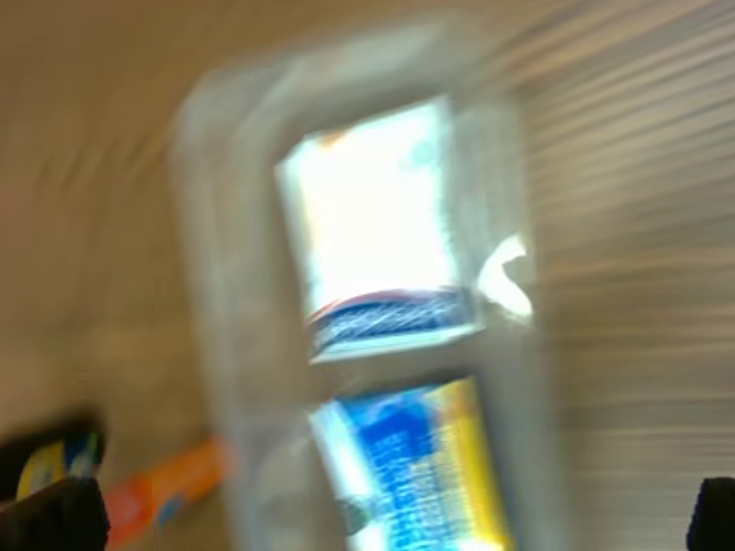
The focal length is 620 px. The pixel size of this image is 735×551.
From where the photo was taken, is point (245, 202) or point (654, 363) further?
point (245, 202)

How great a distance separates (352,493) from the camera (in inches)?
12.53

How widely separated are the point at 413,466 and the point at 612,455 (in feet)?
0.324

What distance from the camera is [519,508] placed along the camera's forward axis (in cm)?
31.8

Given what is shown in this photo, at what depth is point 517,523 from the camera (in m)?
0.319

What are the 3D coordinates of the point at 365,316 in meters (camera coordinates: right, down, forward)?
(-0.001, 0.022, 0.333)

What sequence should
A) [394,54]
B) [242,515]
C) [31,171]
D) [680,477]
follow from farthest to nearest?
[31,171] > [242,515] > [394,54] > [680,477]

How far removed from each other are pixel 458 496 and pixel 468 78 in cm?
20.8

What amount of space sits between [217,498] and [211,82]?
262mm

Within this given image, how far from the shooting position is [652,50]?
0.278 m

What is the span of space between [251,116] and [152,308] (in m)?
0.142

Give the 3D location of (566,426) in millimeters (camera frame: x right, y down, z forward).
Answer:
(101, 76, 306)

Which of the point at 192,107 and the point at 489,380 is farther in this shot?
the point at 192,107

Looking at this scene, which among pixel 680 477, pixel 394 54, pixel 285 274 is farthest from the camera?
pixel 285 274

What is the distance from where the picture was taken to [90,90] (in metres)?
0.417

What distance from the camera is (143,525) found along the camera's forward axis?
1.061 ft

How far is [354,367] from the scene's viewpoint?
351 millimetres

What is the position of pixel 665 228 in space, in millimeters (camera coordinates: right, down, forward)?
(139, -22, 281)

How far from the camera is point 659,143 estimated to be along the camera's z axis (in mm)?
279

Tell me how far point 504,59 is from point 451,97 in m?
0.032

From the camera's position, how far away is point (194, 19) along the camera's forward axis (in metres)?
0.378

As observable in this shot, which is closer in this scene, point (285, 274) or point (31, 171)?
point (285, 274)

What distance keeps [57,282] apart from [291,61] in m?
0.234
